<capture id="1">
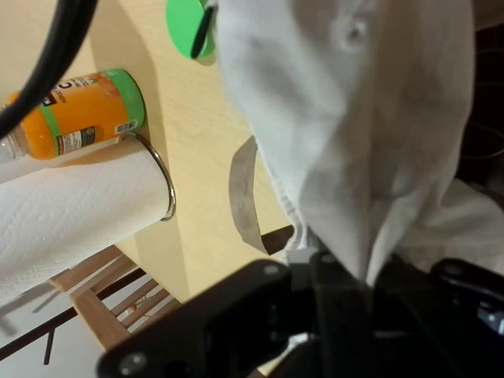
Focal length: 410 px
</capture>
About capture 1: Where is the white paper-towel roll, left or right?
left
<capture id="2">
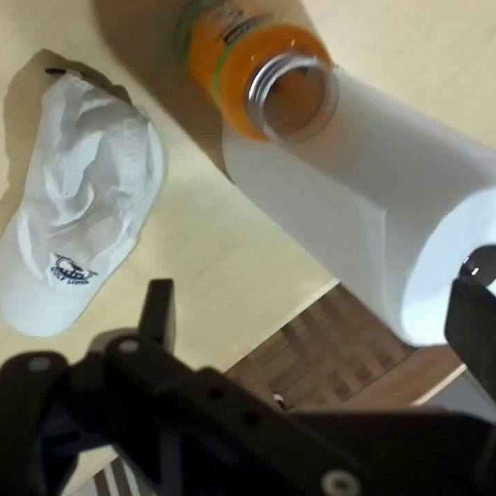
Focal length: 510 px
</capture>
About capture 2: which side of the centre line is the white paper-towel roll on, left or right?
right
